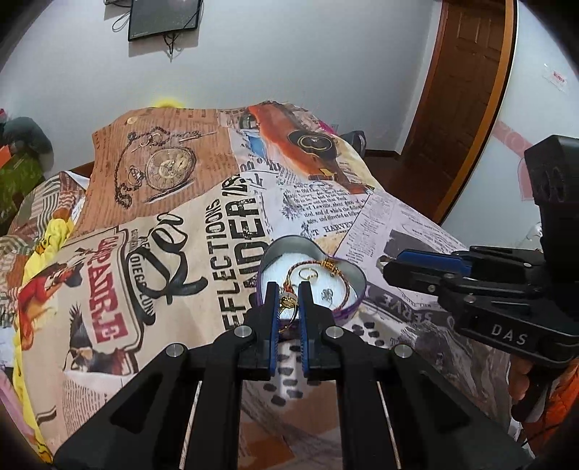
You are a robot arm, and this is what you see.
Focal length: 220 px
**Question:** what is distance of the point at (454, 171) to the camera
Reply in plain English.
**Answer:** From the viewpoint of this photo, the point at (454, 171) is 56 in away.

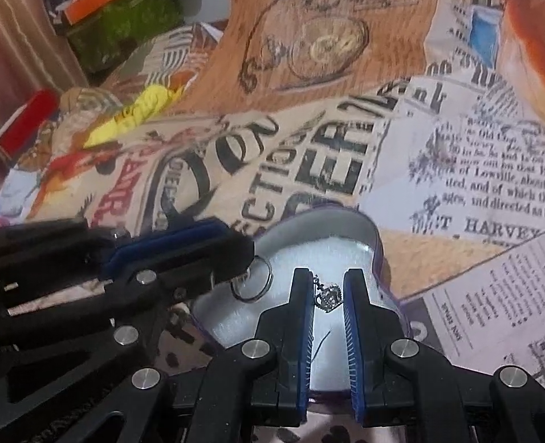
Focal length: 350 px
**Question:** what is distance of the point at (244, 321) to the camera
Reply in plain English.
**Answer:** From the viewpoint of this photo, the point at (244, 321) is 6 in away.

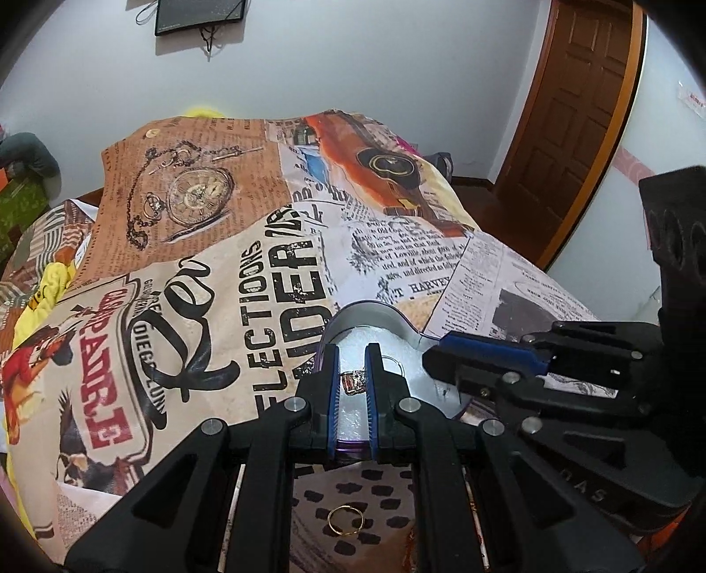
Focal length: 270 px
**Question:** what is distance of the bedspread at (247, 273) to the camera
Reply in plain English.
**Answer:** From the viewpoint of this photo, the bedspread at (247, 273) is 8 in away.

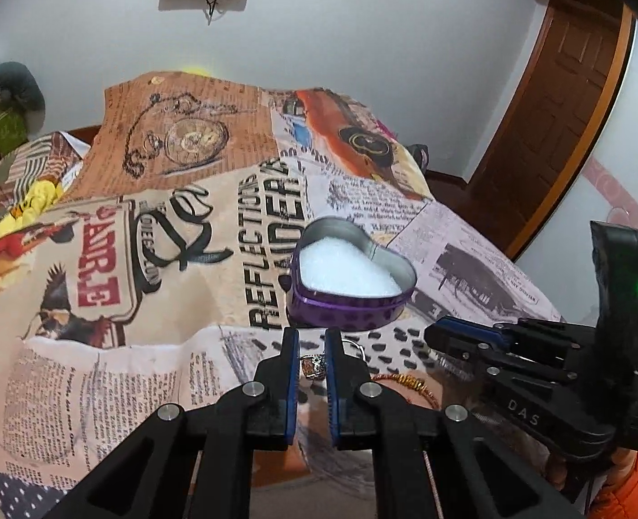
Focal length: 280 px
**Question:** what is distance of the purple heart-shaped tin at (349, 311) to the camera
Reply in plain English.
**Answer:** From the viewpoint of this photo, the purple heart-shaped tin at (349, 311) is 7 in away.

